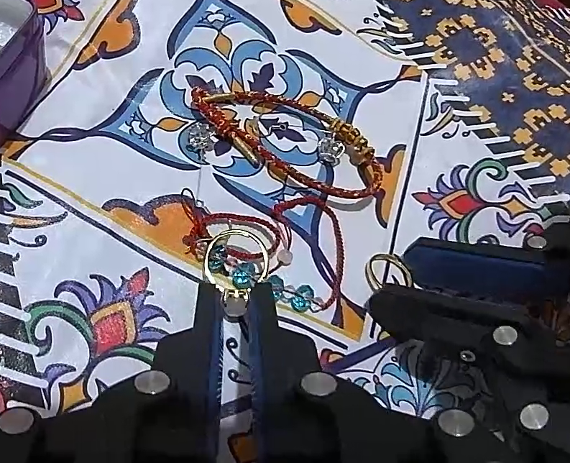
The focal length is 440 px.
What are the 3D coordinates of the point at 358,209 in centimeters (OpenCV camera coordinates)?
(2.8, -0.8, 16.4)

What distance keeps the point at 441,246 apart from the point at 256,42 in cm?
11.3

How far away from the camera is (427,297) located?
0.129 meters

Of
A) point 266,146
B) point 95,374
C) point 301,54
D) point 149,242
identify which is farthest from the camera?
point 301,54

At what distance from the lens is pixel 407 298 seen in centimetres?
13.2

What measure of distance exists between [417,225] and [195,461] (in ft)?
0.409

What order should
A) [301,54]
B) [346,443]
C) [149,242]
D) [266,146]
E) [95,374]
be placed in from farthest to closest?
1. [301,54]
2. [266,146]
3. [149,242]
4. [95,374]
5. [346,443]

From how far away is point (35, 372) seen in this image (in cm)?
10.2

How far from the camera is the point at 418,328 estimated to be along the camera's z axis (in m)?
0.127

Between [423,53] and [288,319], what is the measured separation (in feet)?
0.498

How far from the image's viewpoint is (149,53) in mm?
159

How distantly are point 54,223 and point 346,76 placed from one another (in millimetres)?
141

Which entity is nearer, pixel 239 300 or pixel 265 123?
pixel 239 300

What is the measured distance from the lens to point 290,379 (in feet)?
0.289

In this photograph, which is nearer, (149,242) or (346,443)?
(346,443)

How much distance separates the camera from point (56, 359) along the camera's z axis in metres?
0.106

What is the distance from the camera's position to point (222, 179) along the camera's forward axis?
150 mm

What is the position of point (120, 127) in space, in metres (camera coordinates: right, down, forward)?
(-0.059, -0.037, 0.149)

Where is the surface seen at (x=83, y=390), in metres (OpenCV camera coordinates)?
(-0.052, 0.044, 0.104)

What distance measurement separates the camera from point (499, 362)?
10.1cm

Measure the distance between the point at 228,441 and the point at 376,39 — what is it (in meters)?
0.193

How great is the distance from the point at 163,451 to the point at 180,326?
0.182 ft

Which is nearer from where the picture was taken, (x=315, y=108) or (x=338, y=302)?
(x=338, y=302)
